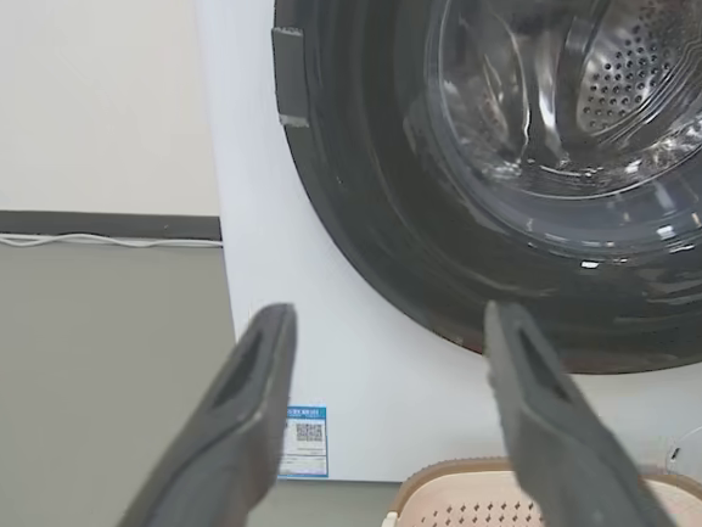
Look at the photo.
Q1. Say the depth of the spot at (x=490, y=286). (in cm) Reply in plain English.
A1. Seen from the camera, the spot at (x=490, y=286) lies at a depth of 47.9 cm.

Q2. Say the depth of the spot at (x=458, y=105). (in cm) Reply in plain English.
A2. Seen from the camera, the spot at (x=458, y=105) lies at a depth of 43.6 cm.

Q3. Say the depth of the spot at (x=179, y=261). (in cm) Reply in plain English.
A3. Seen from the camera, the spot at (x=179, y=261) lies at a depth of 114.0 cm.

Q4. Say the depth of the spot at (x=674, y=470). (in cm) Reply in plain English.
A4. Seen from the camera, the spot at (x=674, y=470) lies at a depth of 63.6 cm.

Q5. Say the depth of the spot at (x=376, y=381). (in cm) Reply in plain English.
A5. Seen from the camera, the spot at (x=376, y=381) lies at a depth of 57.6 cm.

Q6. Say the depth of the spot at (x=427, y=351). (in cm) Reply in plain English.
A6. Seen from the camera, the spot at (x=427, y=351) lies at a depth of 54.9 cm.

